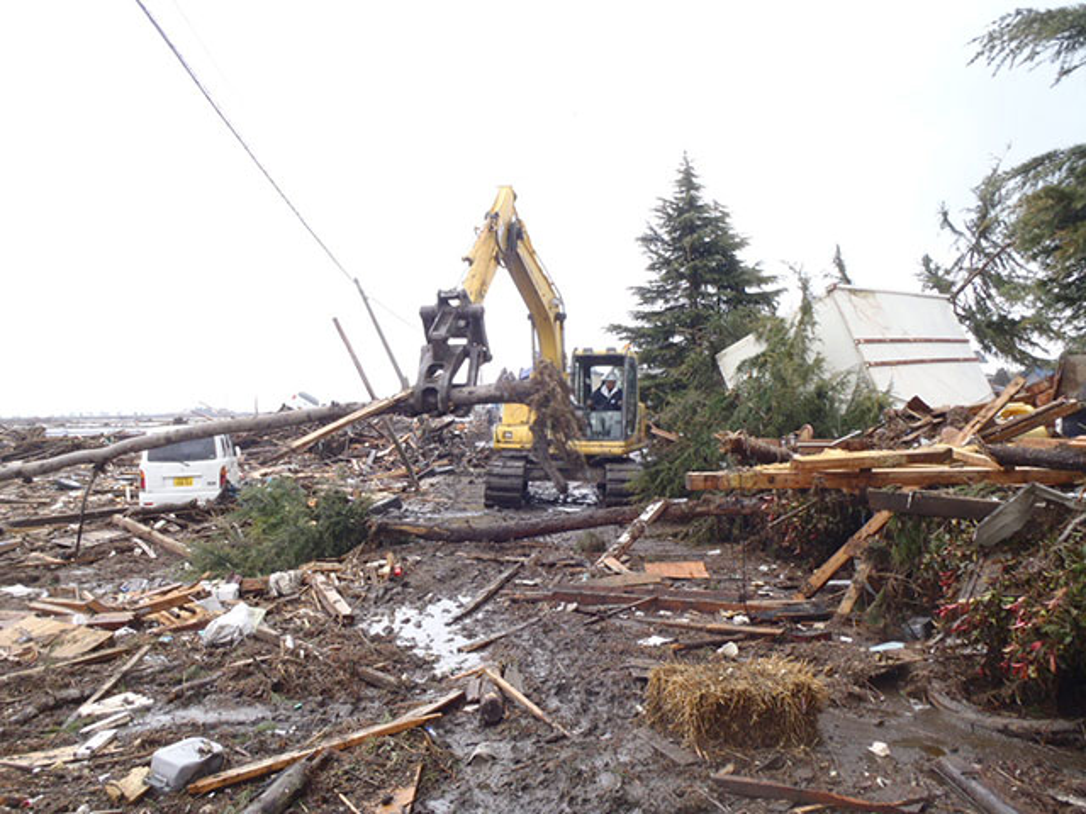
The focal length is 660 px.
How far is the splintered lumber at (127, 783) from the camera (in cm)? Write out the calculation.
Opposite edges: (106, 792), (148, 769)
Real size ≈ 26.9 cm
Size in pixels = √((148 - 106)² + (792 - 769)²) = 48 px
Distance = focal length · real size / size in pixels = 660 · 26.9 / 48 = 369.9 cm
